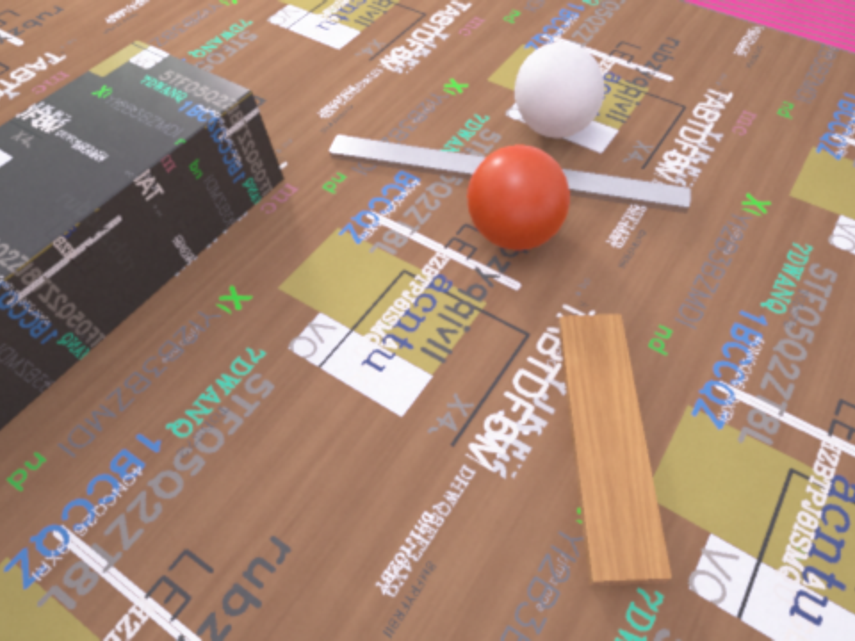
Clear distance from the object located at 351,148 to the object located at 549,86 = 22mm
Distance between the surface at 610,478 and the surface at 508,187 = 150mm
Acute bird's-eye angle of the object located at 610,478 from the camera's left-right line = 89°
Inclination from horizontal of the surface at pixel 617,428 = 0°
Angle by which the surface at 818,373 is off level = 0°
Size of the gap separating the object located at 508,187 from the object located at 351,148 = 15mm
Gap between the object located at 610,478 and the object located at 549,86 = 133mm
